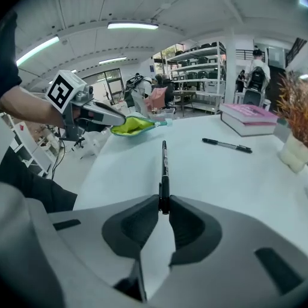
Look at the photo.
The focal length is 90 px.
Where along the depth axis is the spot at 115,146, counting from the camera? approximately 0.320 m
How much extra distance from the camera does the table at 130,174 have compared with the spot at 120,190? approximately 0.029 m
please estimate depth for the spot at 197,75 approximately 1.980 m
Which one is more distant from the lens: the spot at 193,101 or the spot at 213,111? the spot at 193,101
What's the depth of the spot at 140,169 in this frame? approximately 0.213 m
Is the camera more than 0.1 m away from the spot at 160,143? yes
